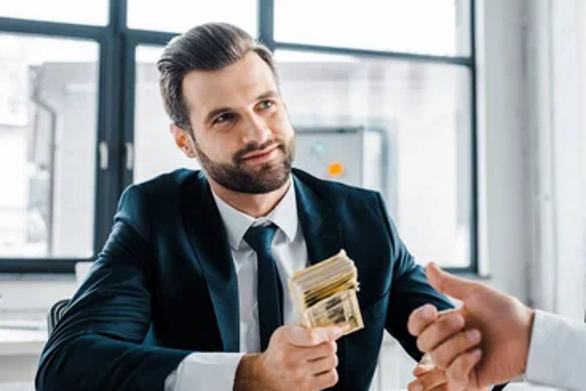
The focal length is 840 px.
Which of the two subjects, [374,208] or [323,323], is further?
[374,208]

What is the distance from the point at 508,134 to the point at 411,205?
2.25 feet

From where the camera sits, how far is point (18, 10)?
4.06m

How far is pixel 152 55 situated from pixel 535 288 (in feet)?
7.84

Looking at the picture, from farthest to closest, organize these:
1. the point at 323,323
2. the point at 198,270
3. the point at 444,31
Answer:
the point at 444,31 > the point at 198,270 > the point at 323,323

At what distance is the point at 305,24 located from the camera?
14.8 ft

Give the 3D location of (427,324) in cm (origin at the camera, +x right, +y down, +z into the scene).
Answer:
(19, 18, 114)

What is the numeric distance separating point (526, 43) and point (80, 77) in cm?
246

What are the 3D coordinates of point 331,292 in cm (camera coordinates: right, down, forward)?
(6, 15, 126)

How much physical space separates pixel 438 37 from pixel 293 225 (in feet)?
10.6

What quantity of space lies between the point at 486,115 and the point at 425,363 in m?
3.51

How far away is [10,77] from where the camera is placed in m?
4.06

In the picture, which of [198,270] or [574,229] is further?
[574,229]

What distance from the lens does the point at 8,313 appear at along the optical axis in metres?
3.87

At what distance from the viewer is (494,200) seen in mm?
4613

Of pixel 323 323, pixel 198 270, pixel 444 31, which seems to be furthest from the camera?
pixel 444 31

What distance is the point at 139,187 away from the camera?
1825mm

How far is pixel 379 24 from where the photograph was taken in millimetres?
4652

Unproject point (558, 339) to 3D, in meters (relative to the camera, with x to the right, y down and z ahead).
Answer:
(0.33, 0.18, 1.03)

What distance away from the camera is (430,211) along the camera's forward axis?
4690 mm

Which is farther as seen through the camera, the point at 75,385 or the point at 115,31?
the point at 115,31

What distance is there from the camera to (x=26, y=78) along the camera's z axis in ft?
13.4

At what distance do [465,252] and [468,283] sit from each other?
3.66 metres
